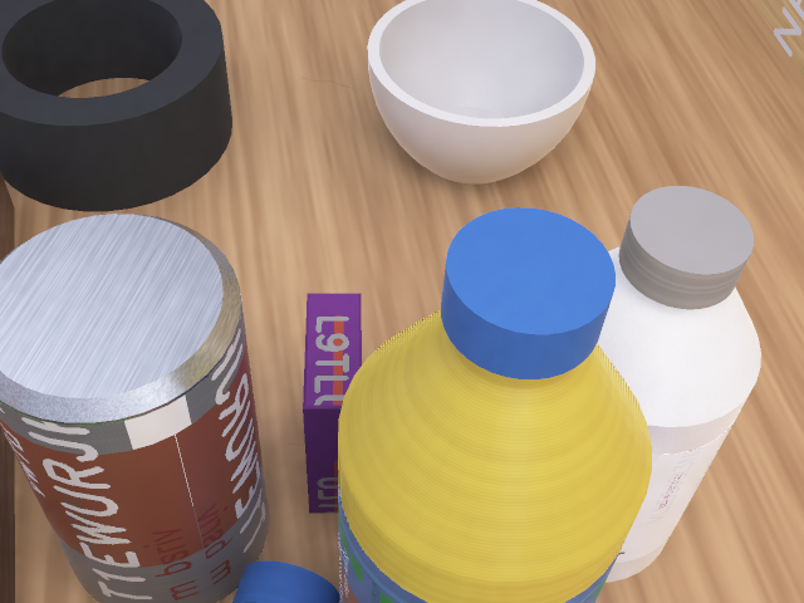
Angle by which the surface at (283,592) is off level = 3°
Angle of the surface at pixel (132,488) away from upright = 0°
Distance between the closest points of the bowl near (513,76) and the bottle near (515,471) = 15.5cm
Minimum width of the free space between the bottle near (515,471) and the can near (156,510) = 3.3cm
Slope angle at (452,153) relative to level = 75°
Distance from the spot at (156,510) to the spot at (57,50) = 28.4cm
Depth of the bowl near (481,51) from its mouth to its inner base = 5.0cm
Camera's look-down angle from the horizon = 50°
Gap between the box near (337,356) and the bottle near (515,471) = 1.9cm
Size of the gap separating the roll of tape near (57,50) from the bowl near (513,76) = 6.3cm
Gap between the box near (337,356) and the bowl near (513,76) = 10.8cm
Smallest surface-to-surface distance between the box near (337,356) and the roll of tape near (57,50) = 12.9cm
